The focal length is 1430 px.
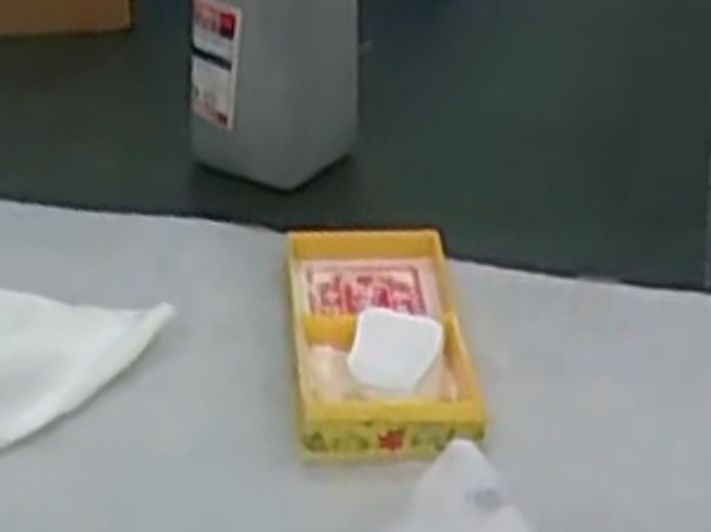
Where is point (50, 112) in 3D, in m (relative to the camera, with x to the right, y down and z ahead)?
(-0.140, -0.071, 0.649)

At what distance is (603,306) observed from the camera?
0.492 metres

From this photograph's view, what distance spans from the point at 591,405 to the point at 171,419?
130mm

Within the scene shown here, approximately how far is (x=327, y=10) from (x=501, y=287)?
5.13 inches

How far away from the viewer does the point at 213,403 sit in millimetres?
439

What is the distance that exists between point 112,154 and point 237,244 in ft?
0.443

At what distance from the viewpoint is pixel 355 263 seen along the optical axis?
495mm

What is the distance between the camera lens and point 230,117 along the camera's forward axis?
555mm

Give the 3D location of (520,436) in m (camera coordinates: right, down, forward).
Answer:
(0.049, 0.051, 0.428)

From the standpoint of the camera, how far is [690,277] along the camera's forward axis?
1.669 feet

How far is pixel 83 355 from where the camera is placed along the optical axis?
1.445ft

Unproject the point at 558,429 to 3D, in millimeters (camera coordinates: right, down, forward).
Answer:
(61, 49, 436)

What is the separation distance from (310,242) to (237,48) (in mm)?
86

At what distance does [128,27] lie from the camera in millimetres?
700

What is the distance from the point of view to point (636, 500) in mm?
408

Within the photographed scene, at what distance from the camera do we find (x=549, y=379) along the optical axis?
0.456m

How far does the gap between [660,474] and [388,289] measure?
118mm
